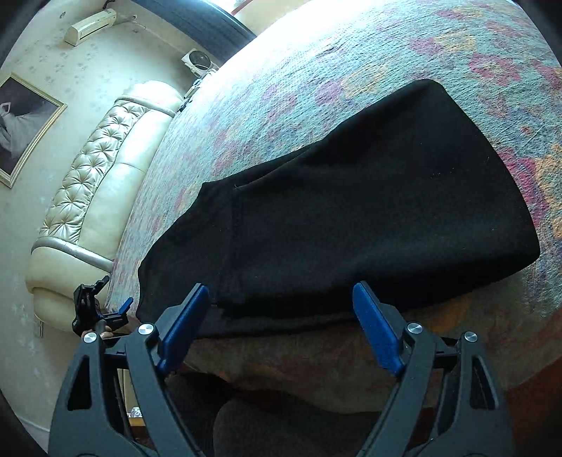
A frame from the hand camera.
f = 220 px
The segment joining the surface at (209, 347) and the floral bedspread near (351, 59) has a length of 48 cm.
The distance between the lens and the black pants near (351, 210) is 16 cm.
Looking through the camera, the surface at (209, 347) is about 23 cm away.
The floral bedspread near (351, 59) is at a depth of 27 cm.
Between the surface at (210, 87) and the surface at (462, 176), the lens is nearest to the surface at (462, 176).
Seen from the camera, the surface at (349, 97) lies at a depth of 23 cm.
The Euclidean distance from the surface at (462, 176) to the black pants near (351, 210) measures 9 cm.
From where the picture was taken, the surface at (306, 187) is about 20 cm away.
